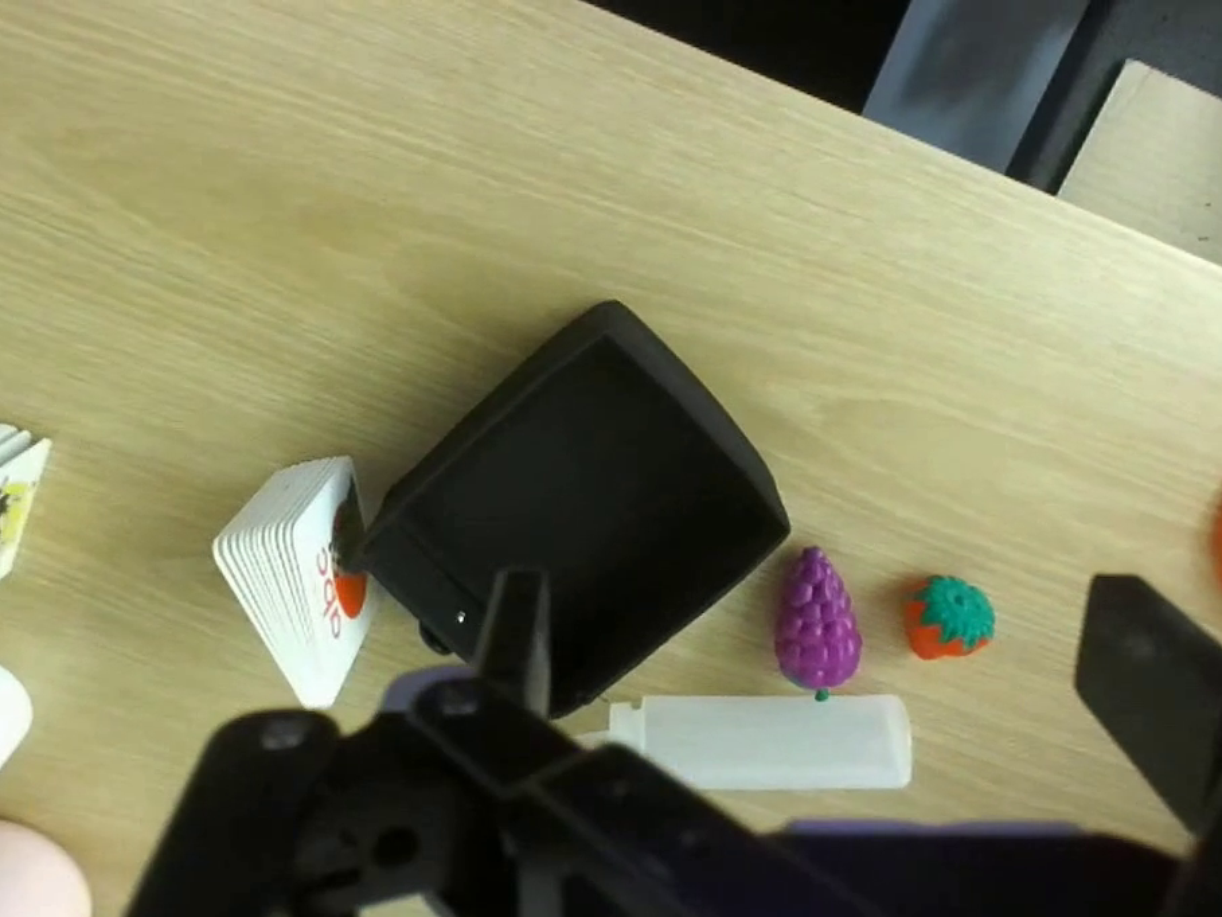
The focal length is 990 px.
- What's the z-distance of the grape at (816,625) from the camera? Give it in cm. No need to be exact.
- Maybe 52 centimetres.
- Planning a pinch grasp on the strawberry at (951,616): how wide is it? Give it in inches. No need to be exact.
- 2 inches
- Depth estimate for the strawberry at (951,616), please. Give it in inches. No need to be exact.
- 20 inches or so.
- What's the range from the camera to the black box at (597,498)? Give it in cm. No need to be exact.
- Somewhere near 52 centimetres.
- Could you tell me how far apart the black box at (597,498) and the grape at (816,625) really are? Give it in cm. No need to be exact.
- Looks like 13 centimetres.
